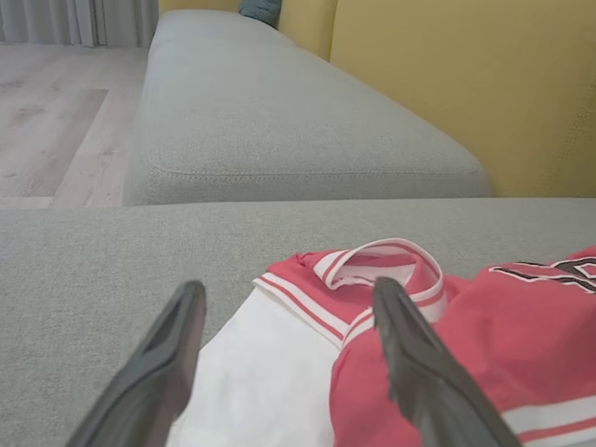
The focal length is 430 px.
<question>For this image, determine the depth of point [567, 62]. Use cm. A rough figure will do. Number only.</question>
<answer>61</answer>
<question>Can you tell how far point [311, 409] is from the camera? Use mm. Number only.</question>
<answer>199</answer>
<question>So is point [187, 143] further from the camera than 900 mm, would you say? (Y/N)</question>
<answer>N.</answer>
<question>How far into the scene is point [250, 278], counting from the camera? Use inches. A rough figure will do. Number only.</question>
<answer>11</answer>
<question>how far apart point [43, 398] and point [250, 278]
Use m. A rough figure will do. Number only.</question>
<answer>0.14</answer>
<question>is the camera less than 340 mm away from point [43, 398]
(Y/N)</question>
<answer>Y.</answer>
